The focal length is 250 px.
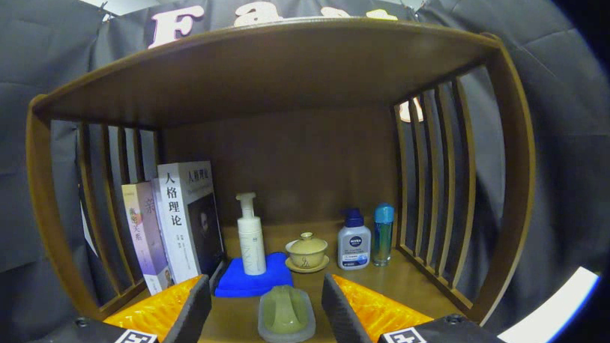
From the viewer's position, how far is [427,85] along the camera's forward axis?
1.096 feet

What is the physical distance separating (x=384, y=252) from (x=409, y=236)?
8.5cm

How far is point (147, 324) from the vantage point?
2.64 inches

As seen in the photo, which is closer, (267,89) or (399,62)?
(399,62)

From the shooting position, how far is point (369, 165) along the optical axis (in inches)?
20.38

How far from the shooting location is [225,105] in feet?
1.290

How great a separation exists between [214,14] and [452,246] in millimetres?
1377

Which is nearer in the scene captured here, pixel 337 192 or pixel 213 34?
pixel 213 34

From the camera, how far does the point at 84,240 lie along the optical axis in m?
0.578

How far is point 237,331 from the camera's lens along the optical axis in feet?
0.856

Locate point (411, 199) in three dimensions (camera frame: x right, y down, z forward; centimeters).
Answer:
(22.3, 6.3, 47.2)

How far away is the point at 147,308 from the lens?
8.1cm

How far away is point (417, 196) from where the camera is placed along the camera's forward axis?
1.385 feet

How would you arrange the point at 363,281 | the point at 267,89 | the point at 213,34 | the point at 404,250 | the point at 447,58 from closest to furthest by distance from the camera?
1. the point at 213,34
2. the point at 447,58
3. the point at 267,89
4. the point at 363,281
5. the point at 404,250

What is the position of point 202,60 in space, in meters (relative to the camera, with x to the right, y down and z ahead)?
(-0.094, -0.125, 0.199)

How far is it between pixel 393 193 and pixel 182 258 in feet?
1.458

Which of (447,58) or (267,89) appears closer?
(447,58)

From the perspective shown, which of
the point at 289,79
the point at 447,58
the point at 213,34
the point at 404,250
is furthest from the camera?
the point at 404,250

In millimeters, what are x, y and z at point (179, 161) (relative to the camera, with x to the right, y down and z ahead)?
(-282, -29, 504)

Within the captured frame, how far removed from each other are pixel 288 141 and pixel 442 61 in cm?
35.4

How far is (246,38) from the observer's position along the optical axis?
0.175 m

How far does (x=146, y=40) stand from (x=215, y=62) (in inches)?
41.77

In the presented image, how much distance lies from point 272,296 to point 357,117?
42.1cm
